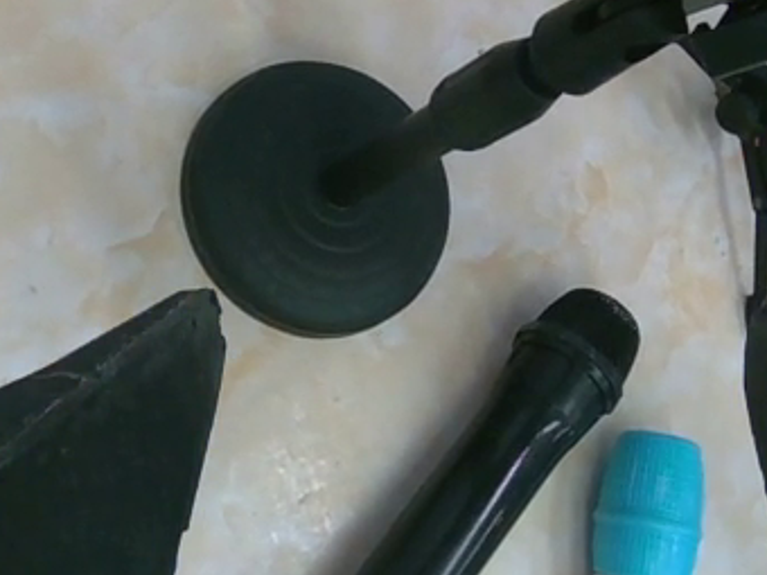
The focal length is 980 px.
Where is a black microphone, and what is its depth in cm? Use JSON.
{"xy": [472, 501], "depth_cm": 35.8}
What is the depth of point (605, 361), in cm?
38.9
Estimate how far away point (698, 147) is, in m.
0.519
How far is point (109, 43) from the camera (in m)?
0.360
